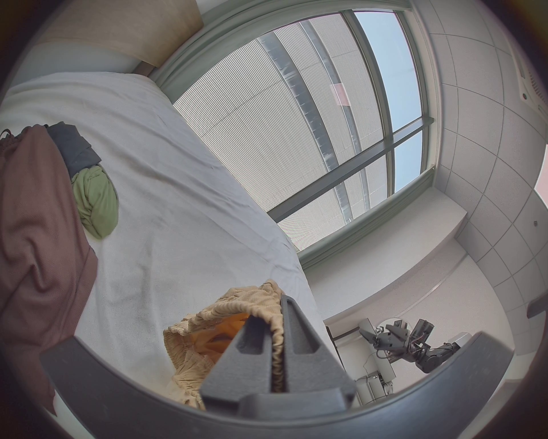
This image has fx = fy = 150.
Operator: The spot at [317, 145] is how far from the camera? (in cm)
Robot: 129
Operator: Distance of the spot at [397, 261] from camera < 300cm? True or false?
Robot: True
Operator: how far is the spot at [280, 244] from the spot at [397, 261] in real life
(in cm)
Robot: 170
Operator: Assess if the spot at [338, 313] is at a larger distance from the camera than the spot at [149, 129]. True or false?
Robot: True
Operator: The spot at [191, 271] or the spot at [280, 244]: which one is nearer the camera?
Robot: spot at [191, 271]
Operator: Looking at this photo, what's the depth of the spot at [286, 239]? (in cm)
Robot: 154
